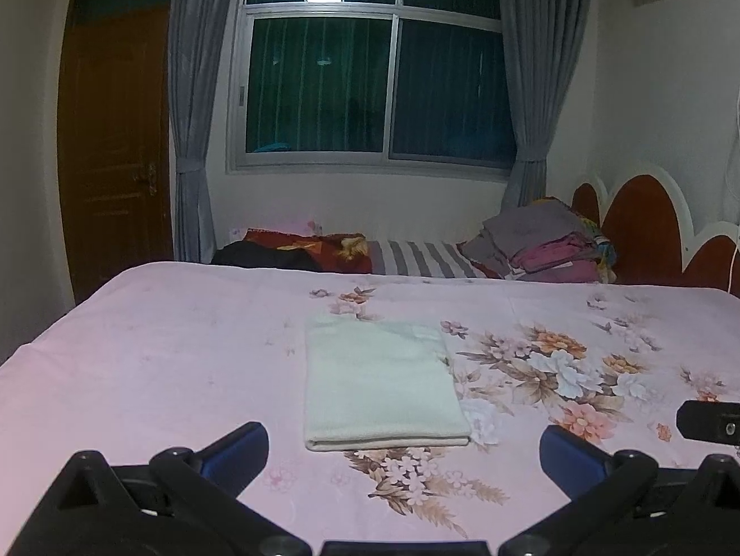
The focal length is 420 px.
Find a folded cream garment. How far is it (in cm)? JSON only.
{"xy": [379, 388], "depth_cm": 45.7}
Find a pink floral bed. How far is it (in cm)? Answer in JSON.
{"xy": [135, 351], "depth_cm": 51.8}
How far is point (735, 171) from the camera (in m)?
1.109
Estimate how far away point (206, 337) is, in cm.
58.4
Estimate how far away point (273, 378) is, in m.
0.516
